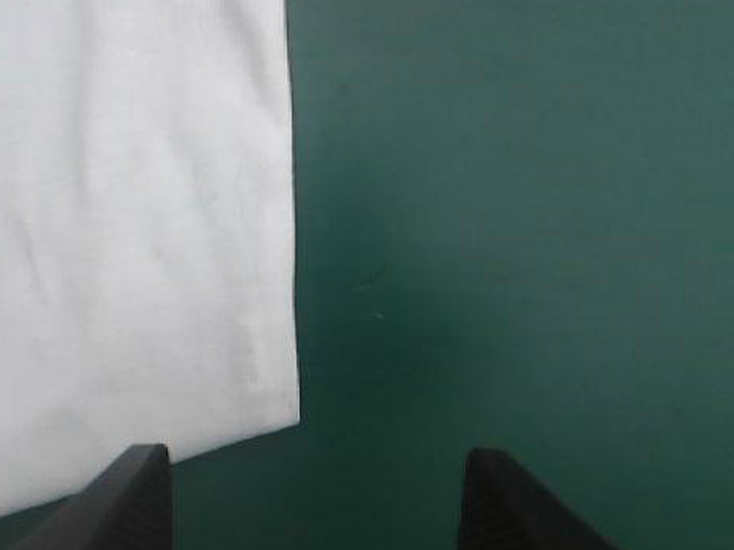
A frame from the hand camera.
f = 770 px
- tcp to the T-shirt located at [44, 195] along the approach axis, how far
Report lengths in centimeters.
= 9.7
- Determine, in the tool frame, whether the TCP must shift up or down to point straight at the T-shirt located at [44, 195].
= up
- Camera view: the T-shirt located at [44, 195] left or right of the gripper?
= left
